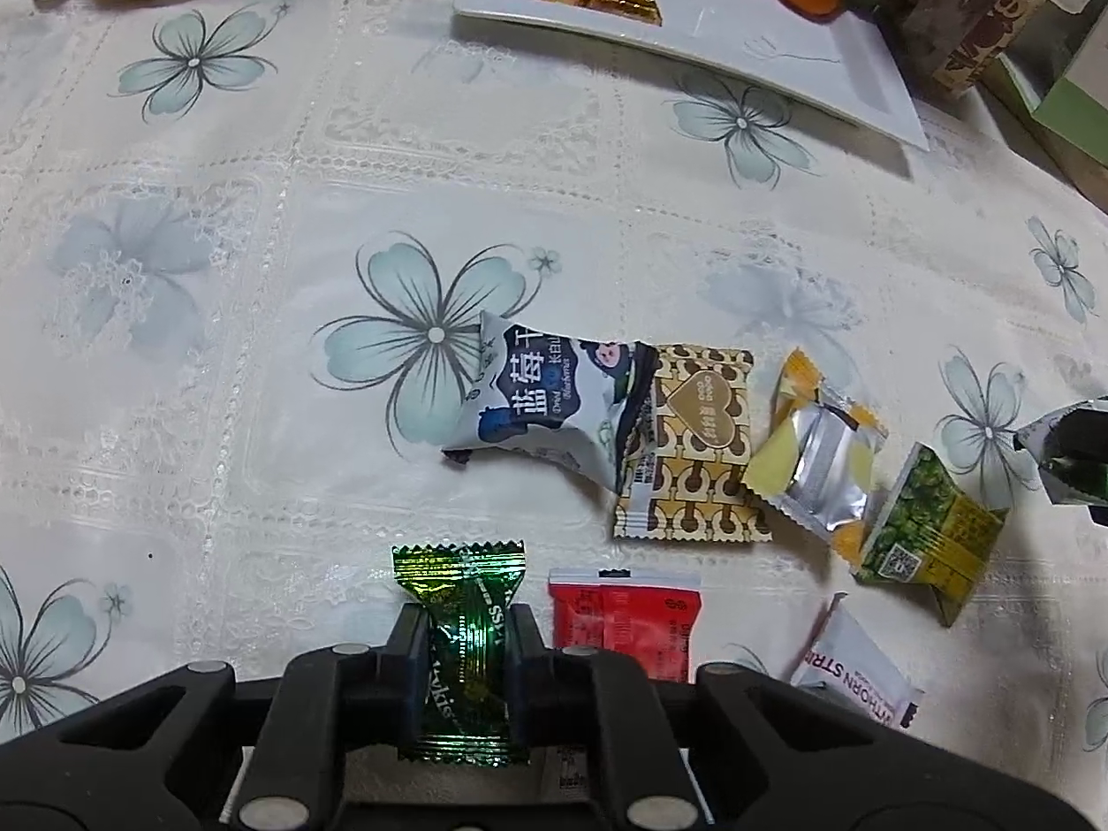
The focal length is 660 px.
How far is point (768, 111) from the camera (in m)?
0.260
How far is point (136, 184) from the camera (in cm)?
21.7
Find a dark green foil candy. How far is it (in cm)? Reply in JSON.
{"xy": [466, 651], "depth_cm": 14.9}
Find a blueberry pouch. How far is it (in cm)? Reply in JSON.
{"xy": [545, 404], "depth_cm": 18.3}
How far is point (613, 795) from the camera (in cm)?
6.3
